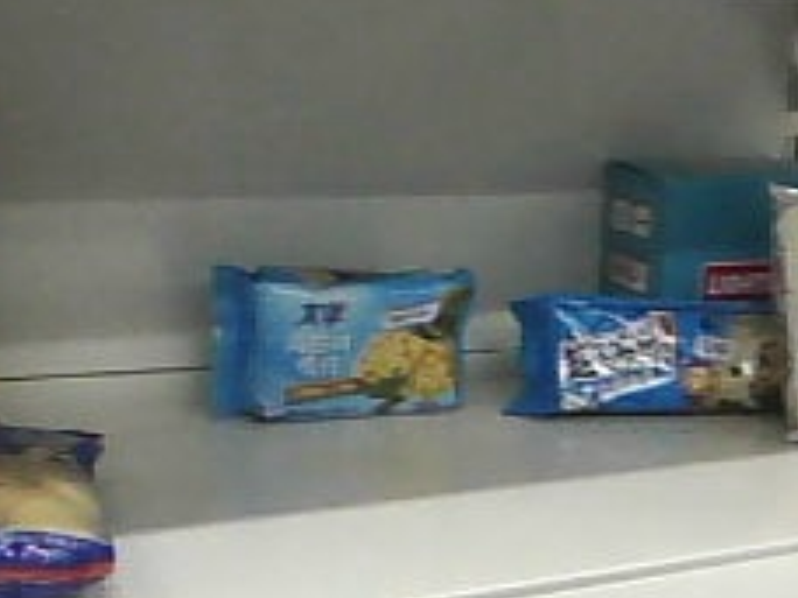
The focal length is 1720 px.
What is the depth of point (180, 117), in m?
1.003
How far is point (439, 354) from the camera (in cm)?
103.7
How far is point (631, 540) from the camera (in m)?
0.857
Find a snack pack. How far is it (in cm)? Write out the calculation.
Pixel: (603, 354)
Opposite edges: (523, 354), (782, 354)
Size in pixels = 782 − 523 = 259 px
True size ≈ 16.8 cm
Distance from the camera = focal length × true size ÷ size in pixels = 1720 × 16.8 ÷ 259 = 111.6 cm
